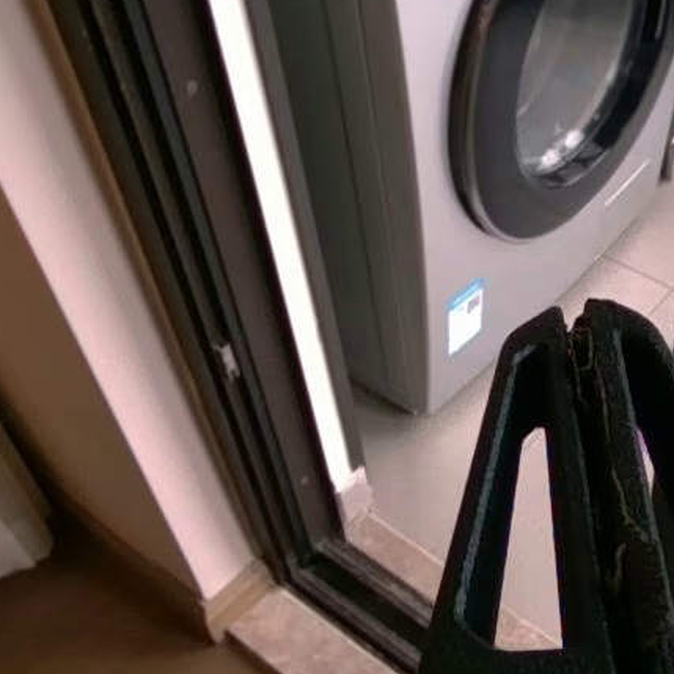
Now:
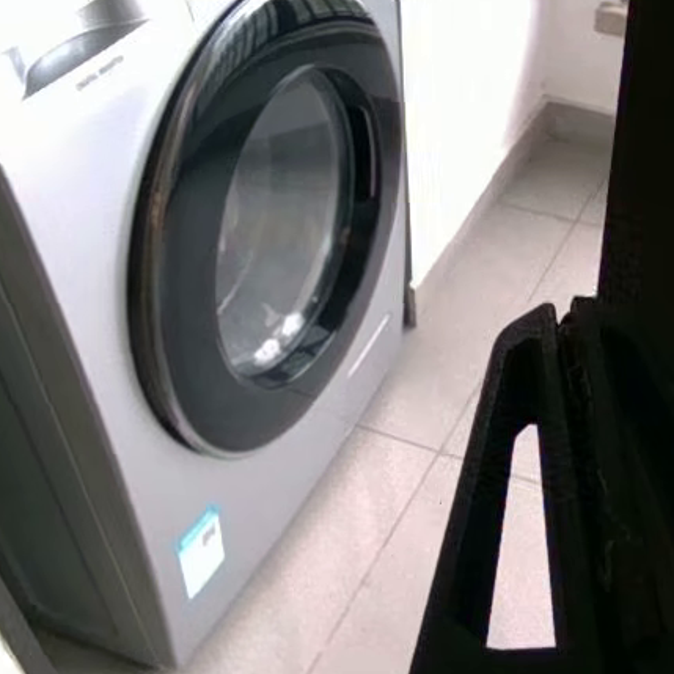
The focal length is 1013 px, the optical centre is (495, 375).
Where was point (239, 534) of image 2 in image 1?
[495, 312]
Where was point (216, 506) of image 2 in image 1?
[483, 280]
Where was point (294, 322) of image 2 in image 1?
[574, 137]
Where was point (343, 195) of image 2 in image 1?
[632, 32]
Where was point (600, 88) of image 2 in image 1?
out of view
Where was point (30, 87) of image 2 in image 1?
out of view
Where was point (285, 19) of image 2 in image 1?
out of view
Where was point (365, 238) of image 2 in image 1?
[644, 74]
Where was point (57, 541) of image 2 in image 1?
[357, 284]
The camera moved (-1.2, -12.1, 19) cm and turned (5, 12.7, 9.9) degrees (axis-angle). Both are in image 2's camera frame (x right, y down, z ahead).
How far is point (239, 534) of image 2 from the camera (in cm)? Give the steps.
In image 1: (495, 312)
Lens distortion: small
With the camera's turn undone = (495, 312) rotated by (-5, -12.7, -9.9) degrees = (264, 421)
Disparity in y = 421 - 534 = -113 px
Pixels from centre = 421 - 375 = 46 px
Depth = (focal length * move down - pixels from centre * move ahead) / disparity = (1013 * (-12.1) - 46 * 19) / (-113) = (-12257.3 - 874) / (-113) = -13131.3 / (-113) = 116.2 cm
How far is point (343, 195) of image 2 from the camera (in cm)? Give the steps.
In image 1: (632, 32)
Lens distortion: small
With the camera's turn undone = (632, 32) rotated by (-5, -12.7, -9.9) degrees = (355, 129)
Disparity in y = 129 - 195 = -66 px
Pixels from centre = 129 - 375 = -246 px
Depth = (focal length * move down - pixels from centre * move ahead) / disparity = (1013 * (-12.1) - (-246) * 19) / (-66) = (-12257.3 - (-4674)) / (-66) = -7583.3 / (-66) = 114.9 cm
